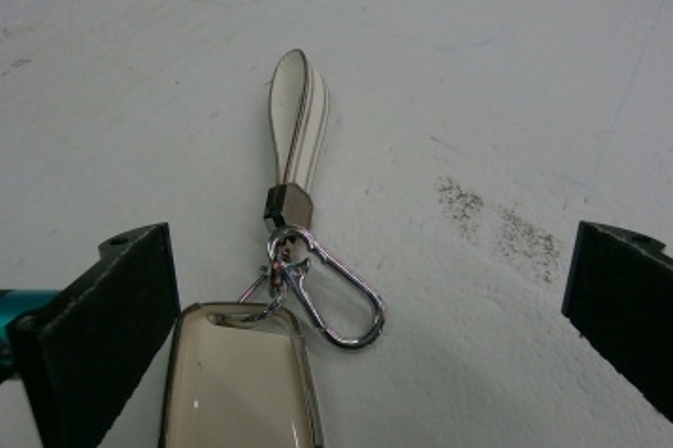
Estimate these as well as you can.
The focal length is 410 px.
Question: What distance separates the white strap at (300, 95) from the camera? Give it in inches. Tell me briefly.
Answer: Relative to the camera, the white strap at (300, 95) sits at a depth of 6.6in.

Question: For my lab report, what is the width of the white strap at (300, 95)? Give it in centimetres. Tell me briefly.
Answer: In reality, the white strap at (300, 95) is 2.2cm wide.

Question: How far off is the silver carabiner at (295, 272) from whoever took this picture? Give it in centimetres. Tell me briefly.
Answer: The distance from the camera to the silver carabiner at (295, 272) is 12.8cm.

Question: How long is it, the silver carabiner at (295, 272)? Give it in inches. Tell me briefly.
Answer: The longest visible dimension of the silver carabiner at (295, 272) is 1.8in.

